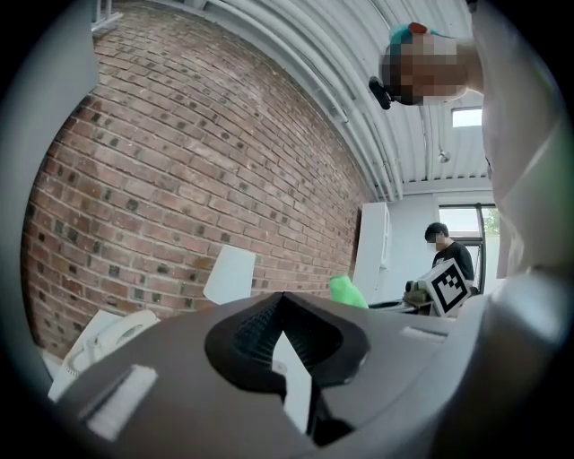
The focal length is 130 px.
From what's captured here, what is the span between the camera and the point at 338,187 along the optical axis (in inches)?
47.01

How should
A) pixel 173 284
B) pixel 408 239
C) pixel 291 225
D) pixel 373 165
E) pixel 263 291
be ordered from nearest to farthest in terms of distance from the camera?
1. pixel 173 284
2. pixel 263 291
3. pixel 291 225
4. pixel 373 165
5. pixel 408 239

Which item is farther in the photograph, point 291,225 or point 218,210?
point 291,225

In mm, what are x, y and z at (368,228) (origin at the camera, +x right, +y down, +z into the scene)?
(924, 11, 1363)

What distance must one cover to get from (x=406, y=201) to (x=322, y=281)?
8.311 ft

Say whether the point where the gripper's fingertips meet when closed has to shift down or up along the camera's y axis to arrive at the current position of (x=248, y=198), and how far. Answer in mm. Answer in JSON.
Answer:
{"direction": "up", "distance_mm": 185}

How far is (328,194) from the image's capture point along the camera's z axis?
3.500 ft

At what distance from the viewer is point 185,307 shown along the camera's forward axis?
1.340 feet

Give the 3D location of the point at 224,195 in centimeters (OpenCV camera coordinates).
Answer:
(-24.9, -13.0, 52.6)

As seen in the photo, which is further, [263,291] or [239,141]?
[263,291]

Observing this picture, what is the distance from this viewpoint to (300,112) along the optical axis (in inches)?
33.70

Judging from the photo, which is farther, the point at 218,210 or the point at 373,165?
the point at 373,165

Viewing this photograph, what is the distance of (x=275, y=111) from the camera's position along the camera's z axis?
2.281ft

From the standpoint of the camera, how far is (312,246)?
0.918 meters

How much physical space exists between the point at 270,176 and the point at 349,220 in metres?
1.030

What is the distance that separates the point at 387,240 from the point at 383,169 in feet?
3.295

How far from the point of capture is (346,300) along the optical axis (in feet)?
0.647

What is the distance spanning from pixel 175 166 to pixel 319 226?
0.907m

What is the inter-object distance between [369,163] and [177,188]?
2072mm

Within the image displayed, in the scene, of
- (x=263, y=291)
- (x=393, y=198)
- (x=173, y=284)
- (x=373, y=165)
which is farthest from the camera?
(x=393, y=198)

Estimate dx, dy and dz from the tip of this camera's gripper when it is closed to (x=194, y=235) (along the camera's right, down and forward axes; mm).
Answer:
(-346, -23, 340)

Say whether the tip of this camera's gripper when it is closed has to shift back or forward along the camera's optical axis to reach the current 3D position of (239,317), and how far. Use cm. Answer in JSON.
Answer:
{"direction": "back", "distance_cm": 4.4}

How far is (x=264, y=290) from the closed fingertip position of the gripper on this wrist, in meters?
0.621

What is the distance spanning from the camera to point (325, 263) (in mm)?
1035

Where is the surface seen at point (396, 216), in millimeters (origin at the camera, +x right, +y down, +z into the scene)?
(2143, -204, 2153)

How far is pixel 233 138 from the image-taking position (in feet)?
1.760

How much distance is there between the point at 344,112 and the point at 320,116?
0.314 m
